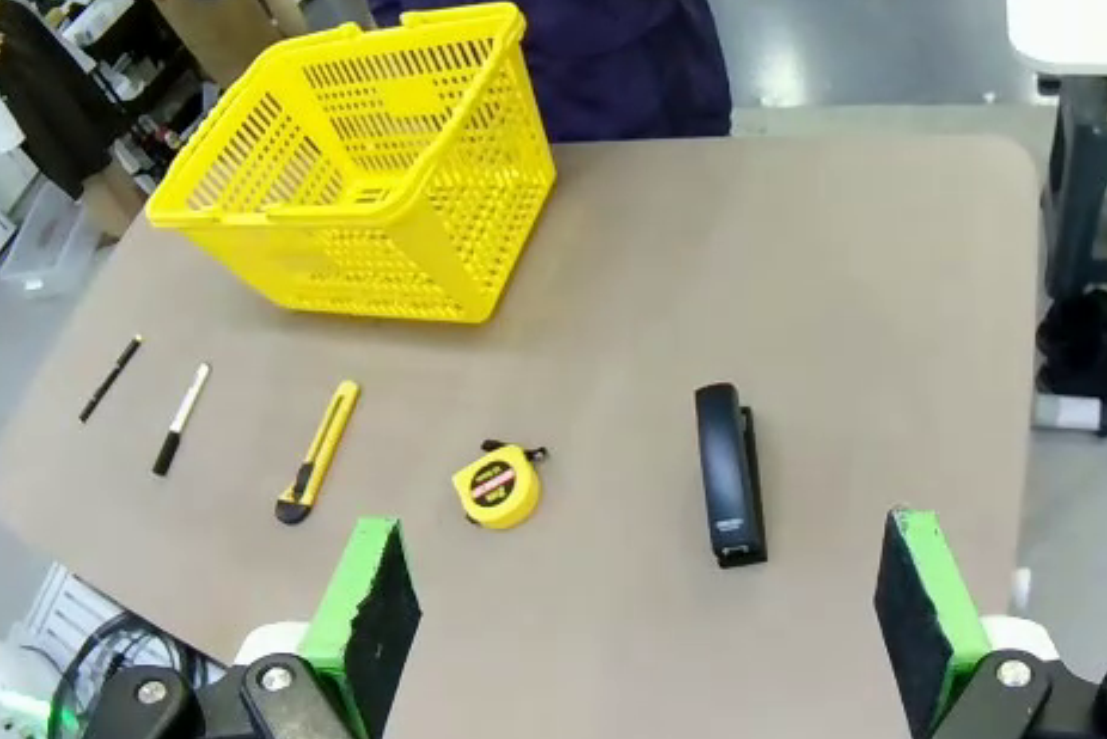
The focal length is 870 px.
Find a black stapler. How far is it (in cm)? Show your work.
Pixel: (725, 431)
Edge pixels: (719, 383), (741, 563)
Size in the image = sqrt((741 - 719)^2 + (563 - 383)^2) = 181 px
Physical size: about 12.1 cm
Distance = focal length * physical size / size in the image = 870 * 12.1 / 181 = 58.2 cm
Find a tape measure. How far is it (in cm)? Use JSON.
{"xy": [498, 486], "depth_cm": 63.3}
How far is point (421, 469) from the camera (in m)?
0.686
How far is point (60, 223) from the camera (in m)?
3.104
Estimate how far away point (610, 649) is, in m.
0.537
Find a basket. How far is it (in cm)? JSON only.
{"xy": [398, 111], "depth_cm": 87.4}
